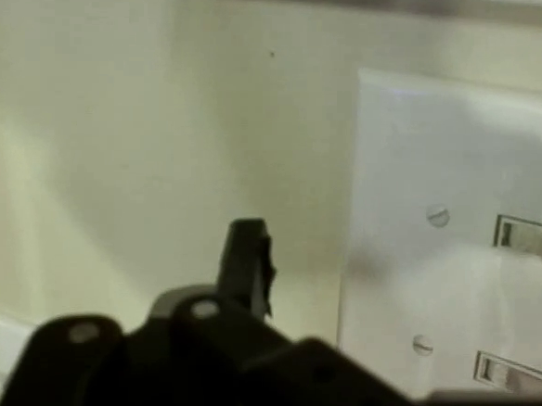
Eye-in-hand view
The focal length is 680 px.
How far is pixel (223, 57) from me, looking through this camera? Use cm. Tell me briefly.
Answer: I'd estimate 23.4 centimetres.
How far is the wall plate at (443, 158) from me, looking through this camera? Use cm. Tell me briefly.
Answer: I'd estimate 19.5 centimetres.
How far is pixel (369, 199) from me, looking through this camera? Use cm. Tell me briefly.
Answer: I'd estimate 21.4 centimetres.
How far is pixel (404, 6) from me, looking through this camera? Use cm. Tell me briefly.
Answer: I'd estimate 19.1 centimetres.
